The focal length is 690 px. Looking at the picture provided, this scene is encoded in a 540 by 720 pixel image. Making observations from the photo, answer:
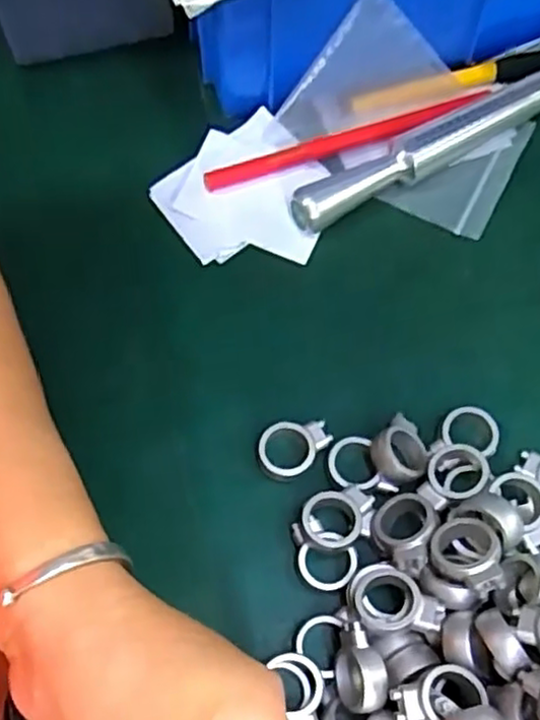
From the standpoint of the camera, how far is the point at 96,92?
422mm

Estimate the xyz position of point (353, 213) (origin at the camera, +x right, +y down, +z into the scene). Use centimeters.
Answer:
(4.2, -7.0, 37.4)

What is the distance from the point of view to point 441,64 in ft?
1.317

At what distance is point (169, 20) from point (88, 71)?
52 millimetres

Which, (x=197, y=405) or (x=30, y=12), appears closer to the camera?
(x=197, y=405)

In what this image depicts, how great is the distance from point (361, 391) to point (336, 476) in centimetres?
4.6

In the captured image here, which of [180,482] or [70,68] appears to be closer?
[180,482]

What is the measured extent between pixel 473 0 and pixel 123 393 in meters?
0.253

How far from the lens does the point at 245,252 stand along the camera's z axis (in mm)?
369

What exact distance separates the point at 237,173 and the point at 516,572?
9.38 inches

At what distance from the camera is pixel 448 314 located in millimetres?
352

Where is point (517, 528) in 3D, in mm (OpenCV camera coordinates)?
(99, 68, 271)

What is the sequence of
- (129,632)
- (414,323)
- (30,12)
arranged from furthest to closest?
(30,12) → (414,323) → (129,632)

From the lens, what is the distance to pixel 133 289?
0.359 metres

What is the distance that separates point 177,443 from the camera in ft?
1.027

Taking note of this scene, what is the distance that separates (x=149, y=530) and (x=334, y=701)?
109 mm

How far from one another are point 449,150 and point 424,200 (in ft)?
0.084

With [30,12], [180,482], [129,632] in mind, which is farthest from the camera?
[30,12]

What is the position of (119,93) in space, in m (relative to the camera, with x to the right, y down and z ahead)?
(-0.085, -0.142, 0.421)

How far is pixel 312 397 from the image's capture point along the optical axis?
323mm

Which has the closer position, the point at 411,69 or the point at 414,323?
the point at 414,323

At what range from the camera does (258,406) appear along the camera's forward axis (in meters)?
0.320

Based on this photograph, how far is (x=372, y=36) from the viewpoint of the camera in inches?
14.47
